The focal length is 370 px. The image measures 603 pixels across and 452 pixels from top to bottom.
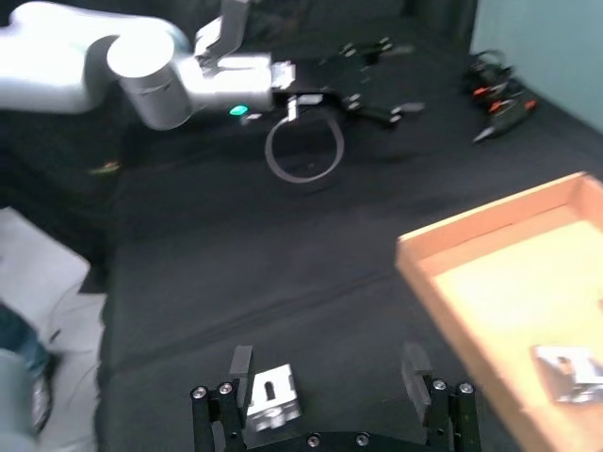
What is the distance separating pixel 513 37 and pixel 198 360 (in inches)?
39.97

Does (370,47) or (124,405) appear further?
(370,47)

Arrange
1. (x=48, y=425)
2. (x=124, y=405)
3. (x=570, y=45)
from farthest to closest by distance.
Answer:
(x=48, y=425)
(x=570, y=45)
(x=124, y=405)

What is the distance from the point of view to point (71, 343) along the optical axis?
3.474 ft

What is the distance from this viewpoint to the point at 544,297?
12.39 inches

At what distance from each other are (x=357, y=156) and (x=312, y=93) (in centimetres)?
12.8

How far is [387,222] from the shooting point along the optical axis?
0.39 m

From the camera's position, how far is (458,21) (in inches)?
36.16

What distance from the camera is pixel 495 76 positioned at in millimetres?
496

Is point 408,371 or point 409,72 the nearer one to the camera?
point 408,371

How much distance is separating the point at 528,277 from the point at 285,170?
0.28 meters

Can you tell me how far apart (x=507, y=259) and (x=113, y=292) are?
0.38 metres

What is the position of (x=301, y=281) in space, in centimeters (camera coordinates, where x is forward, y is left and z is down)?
(35.0, -0.1, 5.1)

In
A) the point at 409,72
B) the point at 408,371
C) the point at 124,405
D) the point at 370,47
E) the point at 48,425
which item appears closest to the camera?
the point at 408,371

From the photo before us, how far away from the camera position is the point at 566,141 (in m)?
0.45

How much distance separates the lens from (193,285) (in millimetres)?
356

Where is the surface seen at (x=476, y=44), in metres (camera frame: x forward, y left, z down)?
(1.017, -0.485, -0.504)

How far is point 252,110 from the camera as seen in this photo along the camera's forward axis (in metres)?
0.38

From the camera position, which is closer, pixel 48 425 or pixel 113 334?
pixel 113 334

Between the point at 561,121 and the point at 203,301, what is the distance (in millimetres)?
500

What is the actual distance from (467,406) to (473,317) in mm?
203

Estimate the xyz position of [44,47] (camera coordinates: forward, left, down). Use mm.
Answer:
(343, 238, -167)

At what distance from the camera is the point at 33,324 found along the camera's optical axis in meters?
1.12
